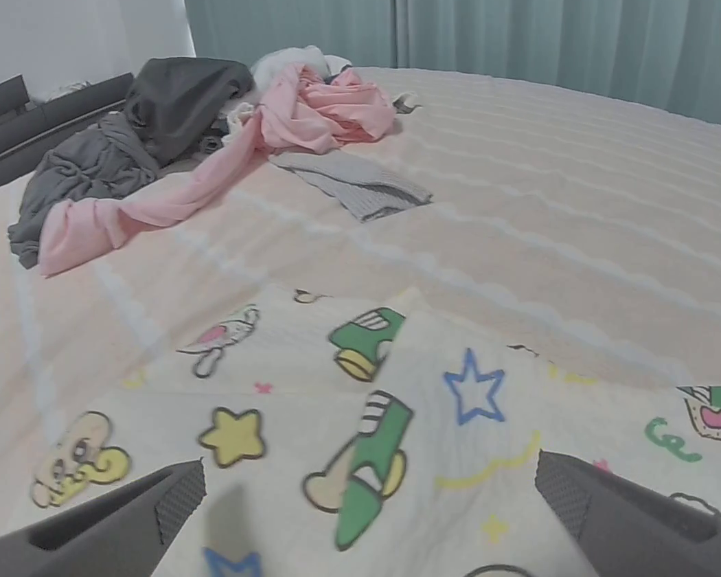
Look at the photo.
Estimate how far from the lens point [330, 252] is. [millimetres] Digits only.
261
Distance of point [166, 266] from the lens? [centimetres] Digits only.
26.6
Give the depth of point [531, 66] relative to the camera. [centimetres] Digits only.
106.8
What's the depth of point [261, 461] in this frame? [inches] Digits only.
4.2
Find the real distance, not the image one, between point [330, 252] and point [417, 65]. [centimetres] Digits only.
140.0
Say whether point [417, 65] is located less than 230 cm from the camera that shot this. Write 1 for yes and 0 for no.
1
